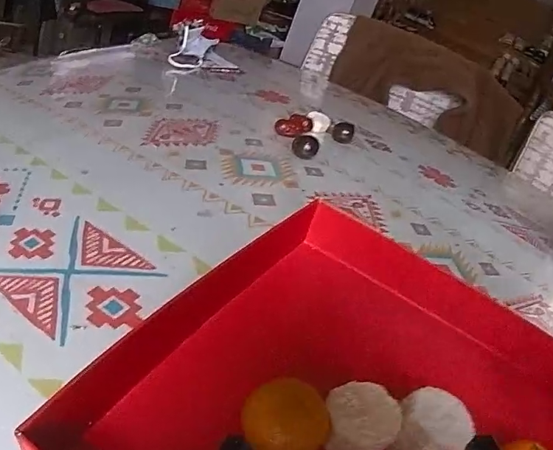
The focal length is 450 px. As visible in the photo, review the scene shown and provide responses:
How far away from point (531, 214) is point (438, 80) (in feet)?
1.45

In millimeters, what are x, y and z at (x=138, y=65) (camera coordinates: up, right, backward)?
(234, -201, -605)

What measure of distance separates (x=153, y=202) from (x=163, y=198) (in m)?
0.01

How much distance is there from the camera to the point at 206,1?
250.0 cm

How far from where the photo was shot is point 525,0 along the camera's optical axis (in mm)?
3512

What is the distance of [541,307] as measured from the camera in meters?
0.34

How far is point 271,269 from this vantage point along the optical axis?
278mm

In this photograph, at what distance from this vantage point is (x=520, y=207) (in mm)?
539

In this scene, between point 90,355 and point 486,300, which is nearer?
point 90,355

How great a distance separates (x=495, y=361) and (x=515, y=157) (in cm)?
75.6

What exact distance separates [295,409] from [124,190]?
0.22 m

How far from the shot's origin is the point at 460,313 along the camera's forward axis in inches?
10.59

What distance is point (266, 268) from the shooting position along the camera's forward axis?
0.27 metres

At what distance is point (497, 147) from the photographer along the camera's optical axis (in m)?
0.88

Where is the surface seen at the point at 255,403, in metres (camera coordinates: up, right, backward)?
(-0.067, -0.009, -0.163)

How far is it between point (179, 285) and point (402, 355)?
0.13 meters

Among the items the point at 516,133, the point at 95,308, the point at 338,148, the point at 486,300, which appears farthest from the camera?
the point at 516,133

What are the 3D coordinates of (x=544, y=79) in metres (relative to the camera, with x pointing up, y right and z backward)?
(1.038, 1.640, -2.464)

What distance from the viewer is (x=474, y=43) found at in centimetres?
333.7

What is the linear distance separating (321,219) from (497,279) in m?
0.17

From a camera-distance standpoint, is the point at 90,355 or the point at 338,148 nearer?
the point at 90,355

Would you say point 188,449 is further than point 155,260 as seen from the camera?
No

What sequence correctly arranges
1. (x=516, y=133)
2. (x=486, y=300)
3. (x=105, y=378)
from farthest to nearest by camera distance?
1. (x=516, y=133)
2. (x=486, y=300)
3. (x=105, y=378)
